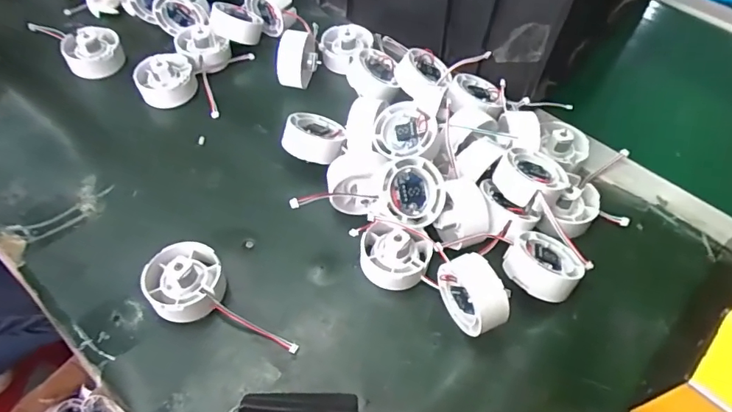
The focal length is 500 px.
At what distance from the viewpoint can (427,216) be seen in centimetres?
38.2

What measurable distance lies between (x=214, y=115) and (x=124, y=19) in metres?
0.216

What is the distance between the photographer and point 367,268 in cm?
38.9

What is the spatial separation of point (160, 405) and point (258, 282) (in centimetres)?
10.9

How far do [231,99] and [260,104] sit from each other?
2.9 cm

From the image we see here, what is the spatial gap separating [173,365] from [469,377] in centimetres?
20.6

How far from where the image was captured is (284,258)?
398 millimetres

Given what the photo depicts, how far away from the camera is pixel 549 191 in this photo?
38.1cm

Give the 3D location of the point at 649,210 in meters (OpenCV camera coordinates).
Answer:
(0.246, 0.004, 0.430)

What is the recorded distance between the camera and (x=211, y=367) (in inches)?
13.68

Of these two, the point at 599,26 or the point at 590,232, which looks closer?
the point at 590,232

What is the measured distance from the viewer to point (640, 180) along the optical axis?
0.457m

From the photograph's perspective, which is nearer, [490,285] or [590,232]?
[490,285]

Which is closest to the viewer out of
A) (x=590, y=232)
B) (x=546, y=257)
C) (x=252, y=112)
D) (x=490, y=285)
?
(x=490, y=285)

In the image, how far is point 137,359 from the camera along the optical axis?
0.350 meters

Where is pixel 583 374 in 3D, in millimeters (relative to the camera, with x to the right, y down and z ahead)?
(152, 118, 347)

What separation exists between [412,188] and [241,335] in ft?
0.541

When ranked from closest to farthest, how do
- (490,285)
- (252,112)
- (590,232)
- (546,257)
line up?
1. (490,285)
2. (546,257)
3. (590,232)
4. (252,112)

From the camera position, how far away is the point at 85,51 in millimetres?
513

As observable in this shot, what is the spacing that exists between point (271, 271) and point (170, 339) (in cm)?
8.8

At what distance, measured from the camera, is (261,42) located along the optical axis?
562 mm

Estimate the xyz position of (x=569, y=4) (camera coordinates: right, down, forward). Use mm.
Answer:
(162, -161, 397)

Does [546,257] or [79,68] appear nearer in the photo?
[546,257]
